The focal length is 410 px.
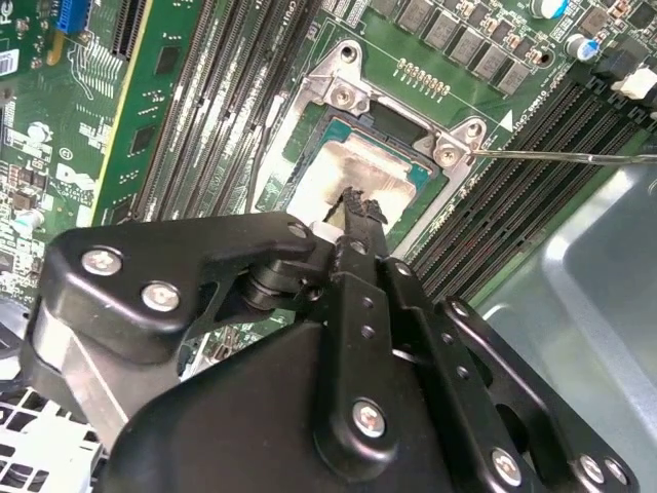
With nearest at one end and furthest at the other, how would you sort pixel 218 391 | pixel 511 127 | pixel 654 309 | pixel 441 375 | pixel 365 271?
1. pixel 218 391
2. pixel 441 375
3. pixel 365 271
4. pixel 654 309
5. pixel 511 127

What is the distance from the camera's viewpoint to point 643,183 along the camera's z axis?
159 millimetres

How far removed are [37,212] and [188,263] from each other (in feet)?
0.475

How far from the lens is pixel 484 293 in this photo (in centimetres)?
20.1

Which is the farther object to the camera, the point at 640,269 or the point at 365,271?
the point at 640,269

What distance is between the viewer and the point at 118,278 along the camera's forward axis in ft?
0.222

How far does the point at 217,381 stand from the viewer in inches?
2.47

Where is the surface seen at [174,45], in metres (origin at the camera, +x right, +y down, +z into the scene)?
(-0.048, -0.063, 0.127)

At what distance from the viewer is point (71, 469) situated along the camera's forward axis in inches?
8.85

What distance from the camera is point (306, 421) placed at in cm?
6.4

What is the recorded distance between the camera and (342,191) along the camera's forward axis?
164mm

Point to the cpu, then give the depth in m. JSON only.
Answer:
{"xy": [374, 169], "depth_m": 0.159}

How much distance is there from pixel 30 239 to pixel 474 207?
203 mm

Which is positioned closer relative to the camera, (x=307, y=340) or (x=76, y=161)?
(x=307, y=340)

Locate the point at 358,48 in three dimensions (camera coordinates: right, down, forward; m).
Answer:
(0.011, -0.068, 0.140)

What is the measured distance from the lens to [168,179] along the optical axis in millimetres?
167

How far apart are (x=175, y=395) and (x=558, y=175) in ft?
0.544

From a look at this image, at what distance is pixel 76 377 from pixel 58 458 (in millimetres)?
218
